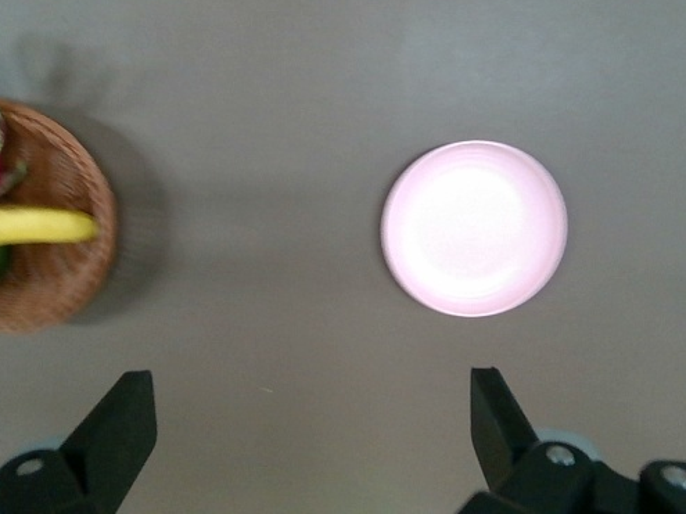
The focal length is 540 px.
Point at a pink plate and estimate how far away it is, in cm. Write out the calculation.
Pixel: (476, 212)
Endpoints: (381, 229), (566, 229)
Size in pixels = 566 − 381 = 185 px
Real size ≈ 20.1 cm
Distance from the camera = focal length × real size ÷ size in pixels = 540 × 20.1 ÷ 185 = 58.7 cm
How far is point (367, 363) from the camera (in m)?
0.63
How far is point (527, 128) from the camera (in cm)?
59.1
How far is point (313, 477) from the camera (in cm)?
64.9
